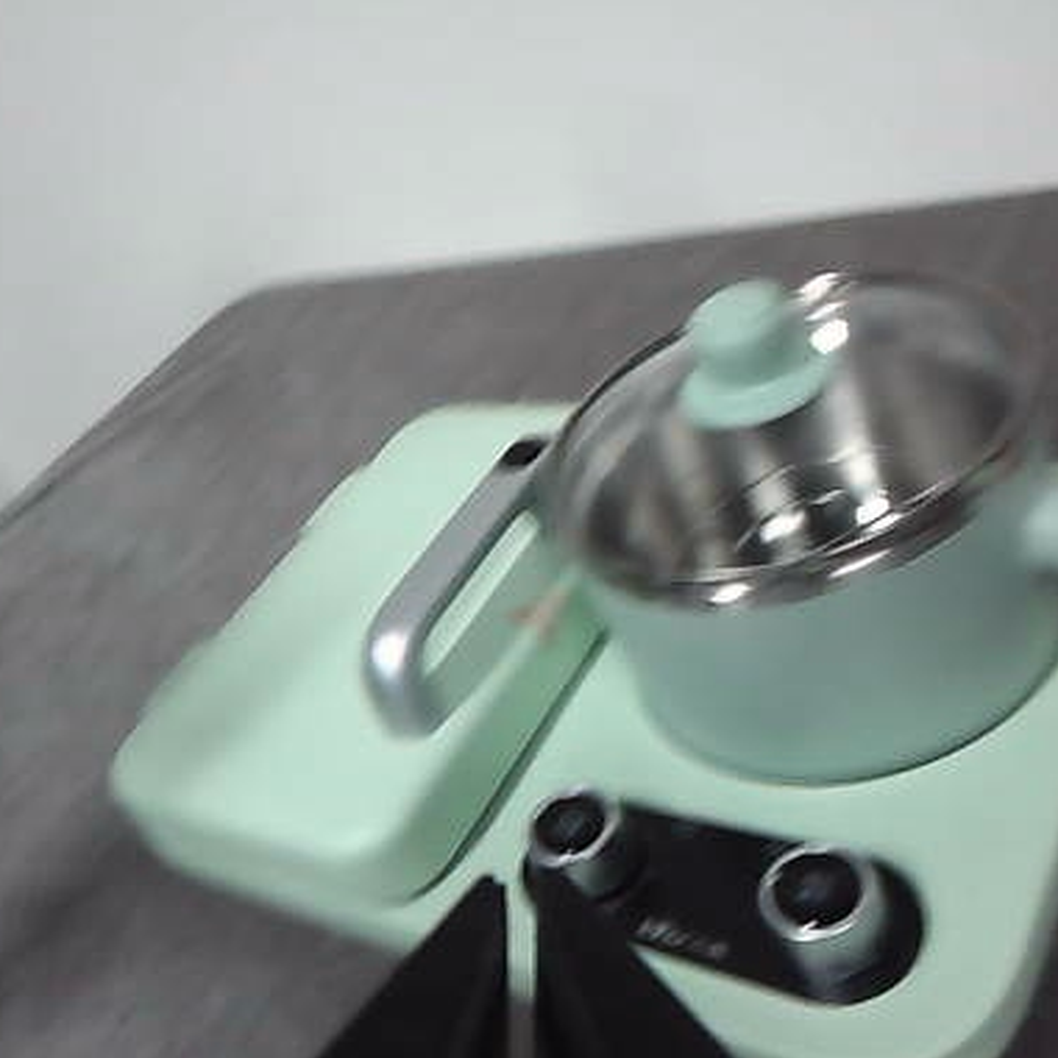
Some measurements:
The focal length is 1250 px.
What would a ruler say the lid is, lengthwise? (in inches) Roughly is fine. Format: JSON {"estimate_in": 6}
